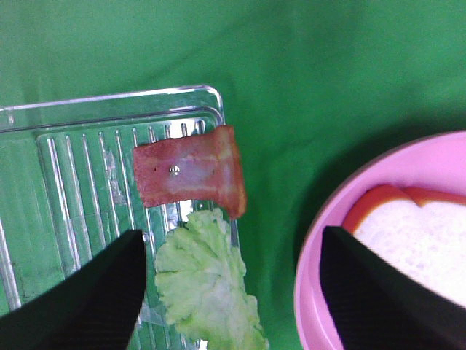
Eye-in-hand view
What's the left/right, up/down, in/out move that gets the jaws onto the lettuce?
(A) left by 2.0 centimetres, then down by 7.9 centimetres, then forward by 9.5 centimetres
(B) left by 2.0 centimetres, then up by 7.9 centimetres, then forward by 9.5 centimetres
A
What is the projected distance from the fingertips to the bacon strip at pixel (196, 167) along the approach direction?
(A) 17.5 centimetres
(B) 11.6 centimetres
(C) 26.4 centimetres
B
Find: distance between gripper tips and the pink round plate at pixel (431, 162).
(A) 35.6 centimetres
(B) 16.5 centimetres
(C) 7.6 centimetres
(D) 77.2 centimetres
B
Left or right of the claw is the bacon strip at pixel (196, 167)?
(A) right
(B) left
B
